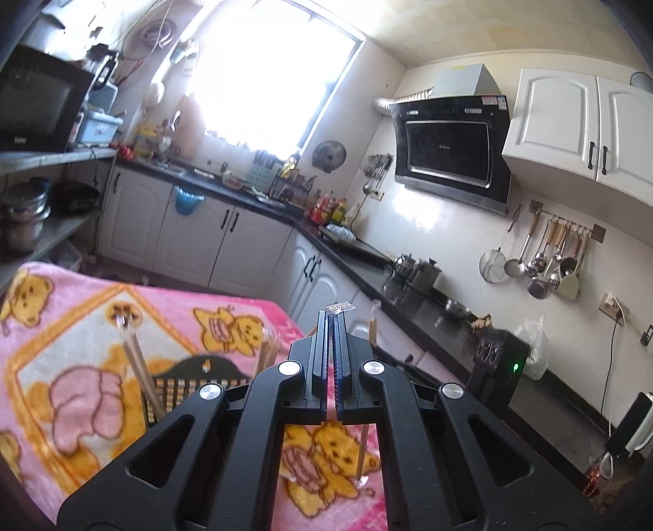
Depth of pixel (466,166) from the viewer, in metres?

about 1.121 m

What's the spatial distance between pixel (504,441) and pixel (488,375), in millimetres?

about 162 mm

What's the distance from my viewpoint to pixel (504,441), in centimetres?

about 4.0 cm

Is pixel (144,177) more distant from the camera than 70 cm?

yes

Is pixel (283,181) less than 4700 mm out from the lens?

yes

